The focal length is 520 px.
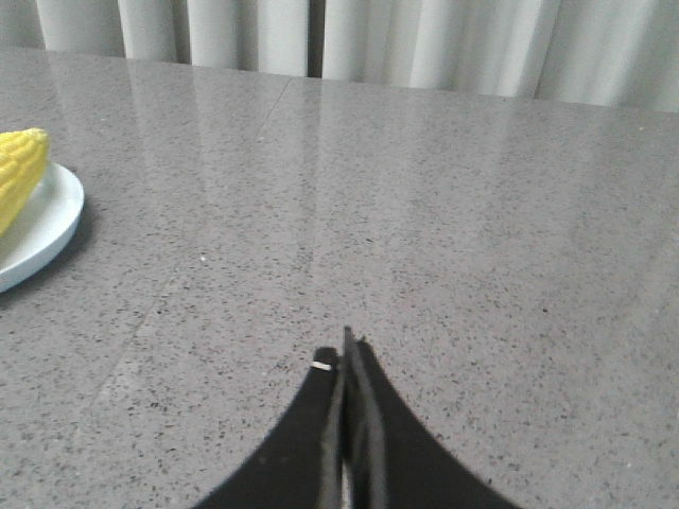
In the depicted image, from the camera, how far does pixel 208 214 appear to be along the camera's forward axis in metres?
0.394

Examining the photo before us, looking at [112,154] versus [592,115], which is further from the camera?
[592,115]

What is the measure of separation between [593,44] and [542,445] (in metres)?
0.568

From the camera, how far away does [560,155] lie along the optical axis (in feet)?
1.734

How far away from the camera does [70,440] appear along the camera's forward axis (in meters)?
0.233

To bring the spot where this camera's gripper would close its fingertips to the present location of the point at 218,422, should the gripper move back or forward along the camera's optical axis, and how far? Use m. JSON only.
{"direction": "forward", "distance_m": 0.129}

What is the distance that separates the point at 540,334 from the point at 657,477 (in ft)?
0.304

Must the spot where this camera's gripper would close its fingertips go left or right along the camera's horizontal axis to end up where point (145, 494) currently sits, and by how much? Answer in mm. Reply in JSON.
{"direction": "left", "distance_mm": 81}

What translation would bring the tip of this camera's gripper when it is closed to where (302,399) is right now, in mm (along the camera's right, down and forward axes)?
(-9, -5, -28)

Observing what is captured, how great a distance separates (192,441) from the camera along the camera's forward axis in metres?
0.237

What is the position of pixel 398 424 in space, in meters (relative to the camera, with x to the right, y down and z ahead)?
(0.010, 0.028, 0.080)

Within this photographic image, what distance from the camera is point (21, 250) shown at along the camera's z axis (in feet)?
1.121

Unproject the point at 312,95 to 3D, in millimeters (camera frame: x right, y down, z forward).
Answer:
(-28, -175, 627)

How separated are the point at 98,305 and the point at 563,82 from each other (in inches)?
24.40

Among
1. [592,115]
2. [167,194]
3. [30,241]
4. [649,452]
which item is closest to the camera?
[649,452]

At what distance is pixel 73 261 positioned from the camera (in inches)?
13.32

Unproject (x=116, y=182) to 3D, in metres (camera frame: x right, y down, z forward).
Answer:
(-0.178, -0.048, 0.425)

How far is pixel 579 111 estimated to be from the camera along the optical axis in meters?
0.640

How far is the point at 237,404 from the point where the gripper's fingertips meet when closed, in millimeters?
154

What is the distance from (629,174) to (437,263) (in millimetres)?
263

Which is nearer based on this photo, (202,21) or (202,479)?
(202,479)

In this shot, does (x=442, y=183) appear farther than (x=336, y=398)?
Yes

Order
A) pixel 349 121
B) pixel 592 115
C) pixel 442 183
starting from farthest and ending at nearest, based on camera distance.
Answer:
1. pixel 592 115
2. pixel 349 121
3. pixel 442 183

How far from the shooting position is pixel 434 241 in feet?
1.260

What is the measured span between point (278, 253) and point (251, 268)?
0.078 feet

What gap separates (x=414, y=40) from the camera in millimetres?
657

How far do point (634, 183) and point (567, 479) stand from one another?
34.3 centimetres
